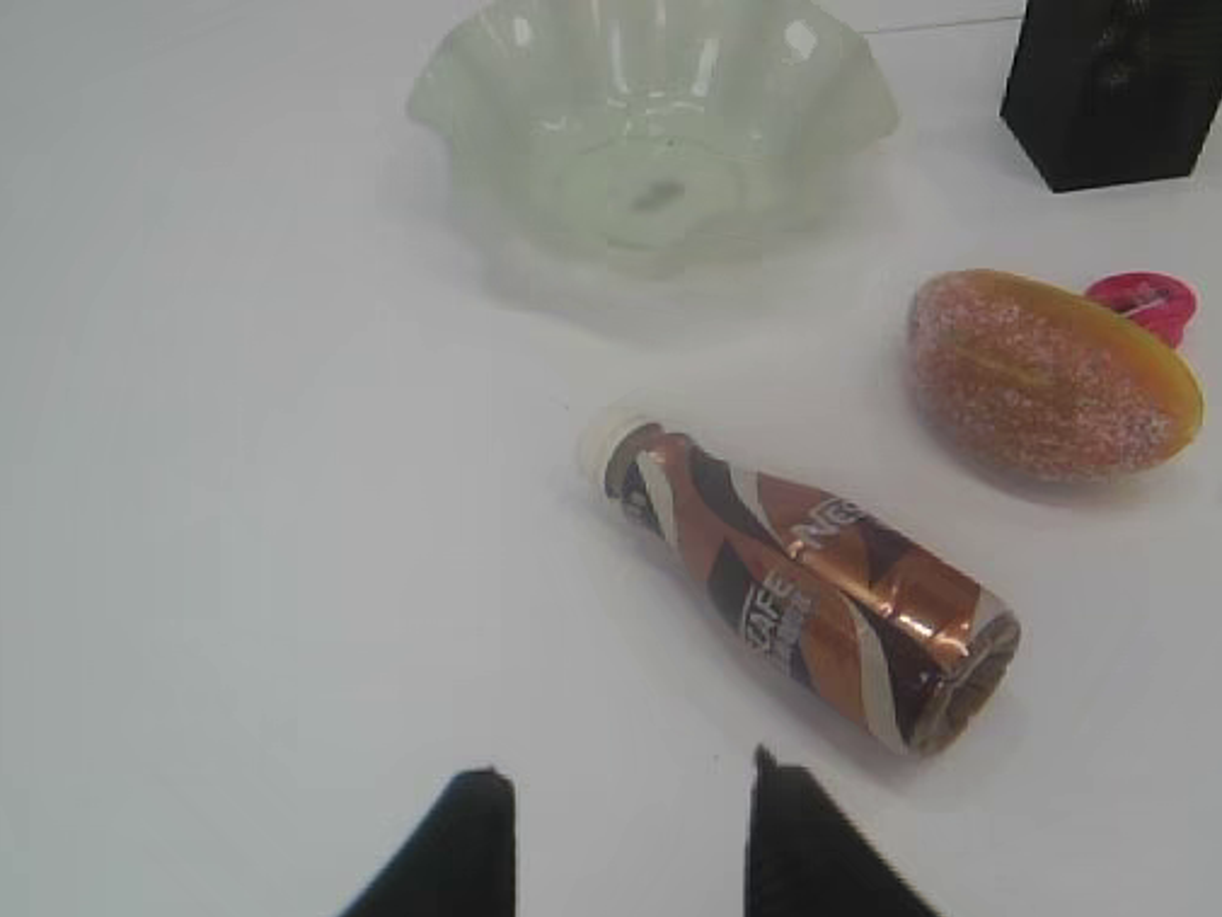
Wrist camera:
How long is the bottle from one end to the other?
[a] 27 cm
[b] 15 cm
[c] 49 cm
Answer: [b]
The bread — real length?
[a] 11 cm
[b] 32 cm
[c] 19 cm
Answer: [a]
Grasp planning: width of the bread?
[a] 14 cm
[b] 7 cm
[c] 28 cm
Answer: [b]
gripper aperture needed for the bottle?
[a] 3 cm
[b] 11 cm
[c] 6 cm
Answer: [c]
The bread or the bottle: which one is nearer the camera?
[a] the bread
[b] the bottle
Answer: [b]
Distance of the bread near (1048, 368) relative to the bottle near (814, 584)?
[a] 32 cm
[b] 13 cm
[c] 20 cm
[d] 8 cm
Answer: [b]
